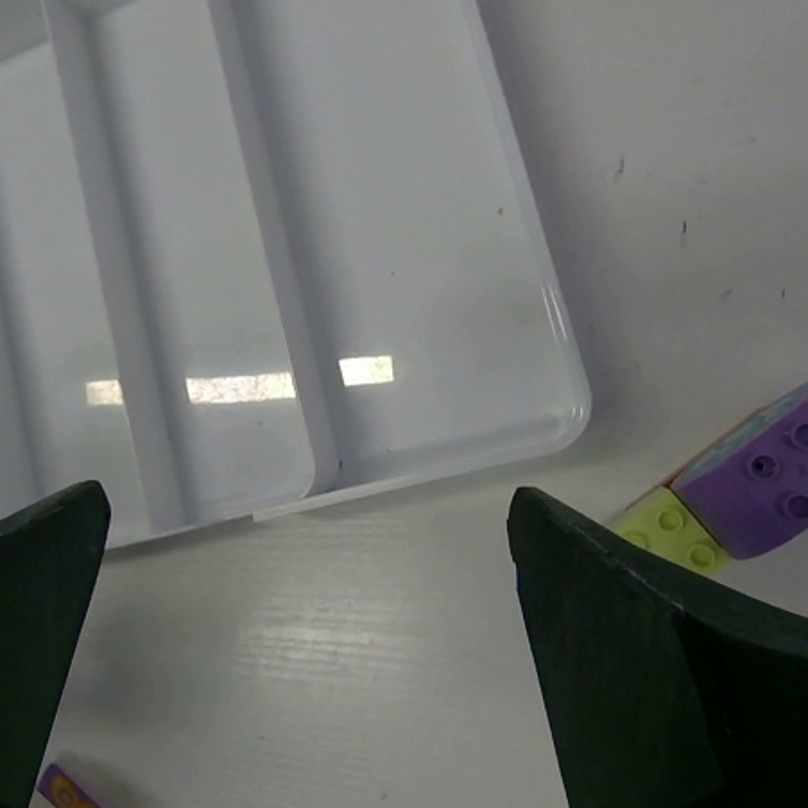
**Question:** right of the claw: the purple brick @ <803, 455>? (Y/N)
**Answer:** Y.

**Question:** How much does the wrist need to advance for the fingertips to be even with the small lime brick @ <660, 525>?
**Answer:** Around 1.9 inches.

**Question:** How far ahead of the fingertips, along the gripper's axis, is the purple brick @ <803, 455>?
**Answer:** Around 2.0 inches.

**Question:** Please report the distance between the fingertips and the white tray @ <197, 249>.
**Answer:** Around 8.4 inches.

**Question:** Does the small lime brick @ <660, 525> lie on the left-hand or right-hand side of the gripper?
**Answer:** Right.

